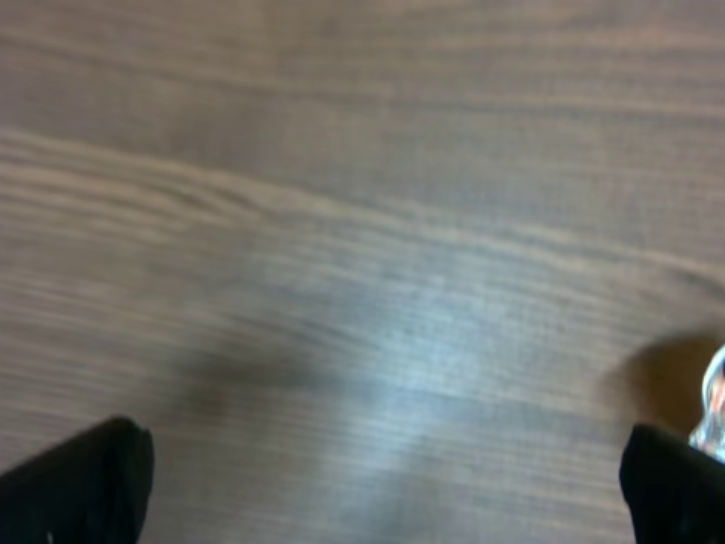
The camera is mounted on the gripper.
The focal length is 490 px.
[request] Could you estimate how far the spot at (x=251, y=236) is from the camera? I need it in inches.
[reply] I'd say 7.5 in.
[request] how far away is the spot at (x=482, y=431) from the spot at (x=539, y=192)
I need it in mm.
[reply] It comes to 101 mm.
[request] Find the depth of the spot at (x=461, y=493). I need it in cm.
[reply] Roughly 17.4 cm.
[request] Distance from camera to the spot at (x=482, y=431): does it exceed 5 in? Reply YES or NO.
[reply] YES
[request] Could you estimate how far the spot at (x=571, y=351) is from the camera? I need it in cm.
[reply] Its depth is about 19.0 cm.
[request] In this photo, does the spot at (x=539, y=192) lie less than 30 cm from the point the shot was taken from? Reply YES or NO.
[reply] YES
